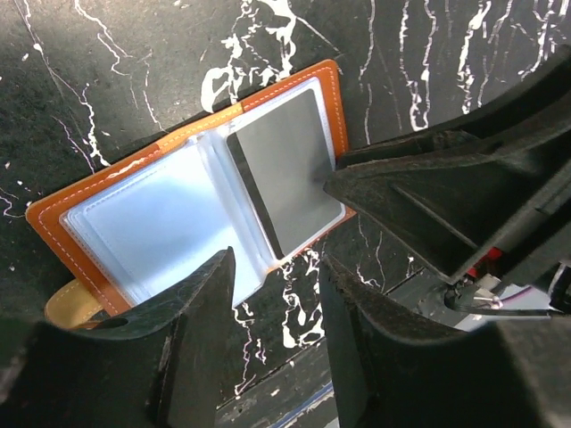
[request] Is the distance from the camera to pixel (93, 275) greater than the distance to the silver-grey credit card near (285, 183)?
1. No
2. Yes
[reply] 1.
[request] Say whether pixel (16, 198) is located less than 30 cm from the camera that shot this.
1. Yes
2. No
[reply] 1.
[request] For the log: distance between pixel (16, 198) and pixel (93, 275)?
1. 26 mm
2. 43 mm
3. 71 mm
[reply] 2.
